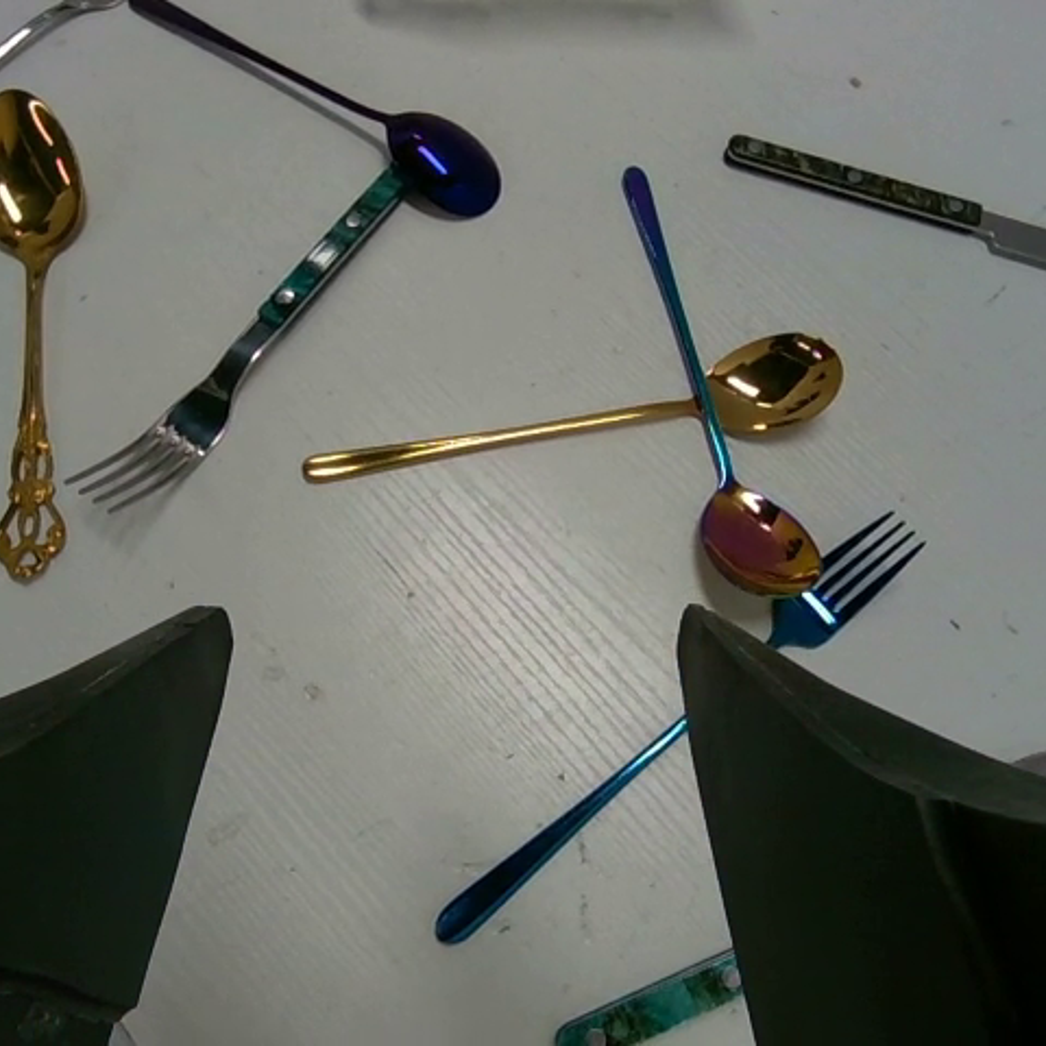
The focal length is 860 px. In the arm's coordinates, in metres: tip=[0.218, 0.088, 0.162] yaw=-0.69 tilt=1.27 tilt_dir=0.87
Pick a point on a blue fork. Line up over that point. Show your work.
Blue fork: at (816, 615)
Spot straight below the gripper: (446, 752)
Error right in the image ≈ 0.130 m
Error up in the image ≈ 0.047 m
Image right, in the arm's axes = (cos(yaw), sin(yaw)) = (cos(-0.69), sin(-0.69)) = (0.771, -0.637)
Image up, in the arm's axes = (-sin(yaw), cos(yaw)) = (0.637, 0.771)
Move = error right × image right + error up × image up = 0.130 × (0.771, -0.637) + 0.047 × (0.637, 0.771) = (0.130, -0.047) m
Goal = tip + move = (0.218, 0.088) + (0.130, -0.047) = (0.348, 0.041) m
Distance to move = √(0.130² + (-0.047)²) = 0.138 m
Lined up already (within 0.02 m)? 0.138 ≥ 0.02, so no
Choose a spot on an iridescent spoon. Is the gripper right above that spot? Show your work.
Iridescent spoon: at (447, 164)
Spot straight below the gripper: (446, 752)
Error right in the image ≈ -0.005 m
Error up in the image ≈ 0.242 m
Image right, in the arm's axes = (cos(yaw), sin(yaw)) = (cos(-0.69), sin(-0.69)) = (0.771, -0.637)
Image up, in the arm's axes = (-sin(yaw), cos(yaw)) = (0.637, 0.771)
Move = error right × image right + error up × image up = -0.005 × (0.771, -0.637) + 0.242 × (0.637, 0.771) = (0.150, 0.190) m
Goal = tip + move = (0.218, 0.088) + (0.150, 0.190) = (0.368, 0.278) m
Distance to move = √(0.150² + 0.190²) = 0.242 m
Lined up (within 0.02 m)? 0.242 ≥ 0.02, so no
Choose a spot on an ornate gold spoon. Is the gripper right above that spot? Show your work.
Ornate gold spoon: at (31, 190)
Spot straight below the gripper: (446, 752)
Error right in the image ≈ -0.173 m
Error up in the image ≈ 0.216 m
Image right, in the arm's axes = (cos(yaw), sin(yaw)) = (cos(-0.69), sin(-0.69)) = (0.771, -0.637)
Image up, in the arm's axes = (-sin(yaw), cos(yaw)) = (0.637, 0.771)
Move = error right × image right + error up × image up = -0.173 × (0.771, -0.637) + 0.216 × (0.637, 0.771) = (0.004, 0.277) m
Goal = tip + move = (0.218, 0.088) + (0.004, 0.277) = (0.222, 0.365) m
Distance to move = √(0.004² + 0.277²) = 0.277 m
Lined up (within 0.02 m)? 0.277 ≥ 0.02, so no
